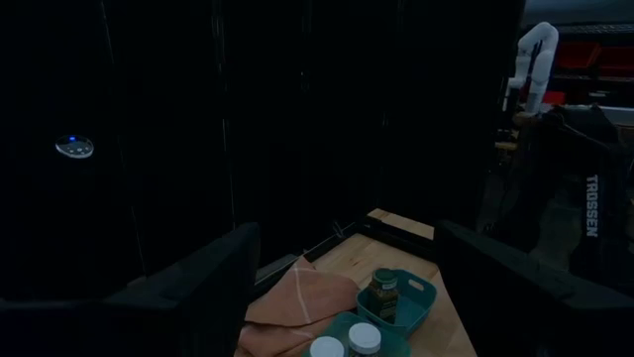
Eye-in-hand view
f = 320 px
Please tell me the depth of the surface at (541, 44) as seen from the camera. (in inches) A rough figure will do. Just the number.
87
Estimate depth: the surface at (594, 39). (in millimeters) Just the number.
3358
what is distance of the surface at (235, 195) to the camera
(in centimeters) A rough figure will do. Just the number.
175
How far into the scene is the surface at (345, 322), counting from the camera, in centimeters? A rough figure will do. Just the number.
53
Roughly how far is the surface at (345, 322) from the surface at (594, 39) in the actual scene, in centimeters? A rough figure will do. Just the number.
439
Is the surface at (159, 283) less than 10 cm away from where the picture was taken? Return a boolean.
true
